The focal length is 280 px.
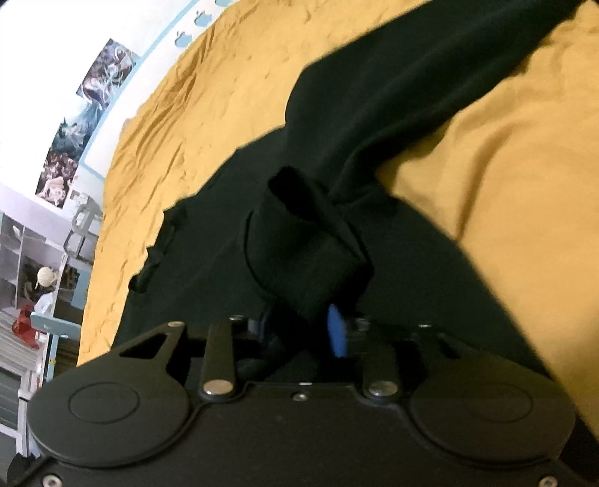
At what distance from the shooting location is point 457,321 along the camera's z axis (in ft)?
0.362

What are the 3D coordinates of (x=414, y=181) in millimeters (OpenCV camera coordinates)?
(69, -37, 154)

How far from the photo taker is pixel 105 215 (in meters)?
1.226

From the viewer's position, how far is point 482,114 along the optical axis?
0.123 metres

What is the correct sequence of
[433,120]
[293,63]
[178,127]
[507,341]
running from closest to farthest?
[507,341] < [433,120] < [293,63] < [178,127]

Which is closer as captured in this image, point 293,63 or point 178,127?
point 293,63

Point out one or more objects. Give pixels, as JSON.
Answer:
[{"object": "dark garment", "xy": [374, 124]}]

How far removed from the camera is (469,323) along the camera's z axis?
10.6 centimetres

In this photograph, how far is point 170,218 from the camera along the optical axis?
15.16 inches

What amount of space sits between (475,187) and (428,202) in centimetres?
2.9

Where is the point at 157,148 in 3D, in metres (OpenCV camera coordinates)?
(-0.643, -0.437, 1.107)

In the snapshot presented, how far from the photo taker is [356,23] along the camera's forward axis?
0.320m

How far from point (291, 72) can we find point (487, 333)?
432mm

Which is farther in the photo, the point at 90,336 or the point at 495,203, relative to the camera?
the point at 90,336

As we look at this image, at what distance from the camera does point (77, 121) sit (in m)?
1.264

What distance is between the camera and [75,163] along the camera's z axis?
1412mm

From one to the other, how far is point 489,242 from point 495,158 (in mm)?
48

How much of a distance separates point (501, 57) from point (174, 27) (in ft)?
5.881
